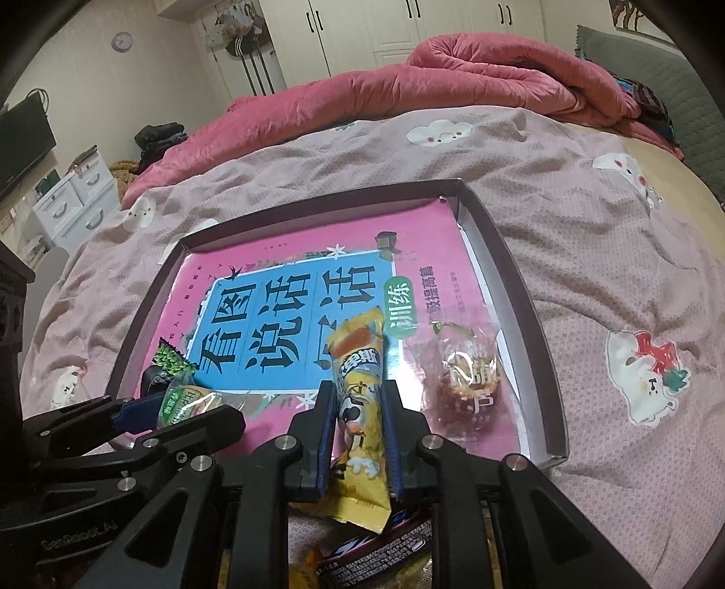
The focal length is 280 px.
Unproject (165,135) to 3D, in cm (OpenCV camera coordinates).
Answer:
(-141.6, -132.9, 133.4)

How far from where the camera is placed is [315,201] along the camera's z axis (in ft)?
0.785

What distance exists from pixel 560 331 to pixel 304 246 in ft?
0.703

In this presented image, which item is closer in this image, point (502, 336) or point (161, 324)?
point (502, 336)

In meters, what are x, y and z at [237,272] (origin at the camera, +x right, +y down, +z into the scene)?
(-0.114, -0.042, 0.241)

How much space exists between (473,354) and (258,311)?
15.6 cm

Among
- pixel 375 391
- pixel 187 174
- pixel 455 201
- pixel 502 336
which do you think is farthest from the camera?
pixel 187 174

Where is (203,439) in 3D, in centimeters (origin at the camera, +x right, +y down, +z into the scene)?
(-6.4, 5.0, 9.4)

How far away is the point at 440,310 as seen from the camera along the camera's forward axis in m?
0.172

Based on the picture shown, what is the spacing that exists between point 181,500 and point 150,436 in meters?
0.044

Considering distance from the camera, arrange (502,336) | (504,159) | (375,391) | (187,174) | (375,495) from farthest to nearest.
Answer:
(187,174), (504,159), (502,336), (375,391), (375,495)

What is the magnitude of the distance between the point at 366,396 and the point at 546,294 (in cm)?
14.0

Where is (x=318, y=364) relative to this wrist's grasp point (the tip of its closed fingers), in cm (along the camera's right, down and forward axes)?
(-2.6, -0.8, 3.7)

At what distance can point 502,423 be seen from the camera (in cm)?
11.7

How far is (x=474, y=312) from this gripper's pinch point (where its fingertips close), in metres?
0.089

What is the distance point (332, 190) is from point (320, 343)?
0.187 meters

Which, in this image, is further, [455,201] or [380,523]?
[455,201]

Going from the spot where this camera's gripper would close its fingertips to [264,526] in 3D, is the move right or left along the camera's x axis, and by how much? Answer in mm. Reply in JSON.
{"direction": "left", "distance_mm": 22}

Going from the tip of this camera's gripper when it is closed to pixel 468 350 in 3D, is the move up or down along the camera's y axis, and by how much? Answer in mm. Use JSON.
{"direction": "up", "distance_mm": 22}

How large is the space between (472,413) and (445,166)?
24.9cm

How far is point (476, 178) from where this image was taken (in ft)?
0.797

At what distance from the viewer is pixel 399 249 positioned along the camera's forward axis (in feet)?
0.692

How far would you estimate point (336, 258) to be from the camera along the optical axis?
0.724ft

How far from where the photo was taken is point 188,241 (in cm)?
26.3

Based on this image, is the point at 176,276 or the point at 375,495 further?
the point at 176,276

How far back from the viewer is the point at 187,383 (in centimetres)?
14.1

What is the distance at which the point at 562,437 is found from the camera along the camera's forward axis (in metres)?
0.087
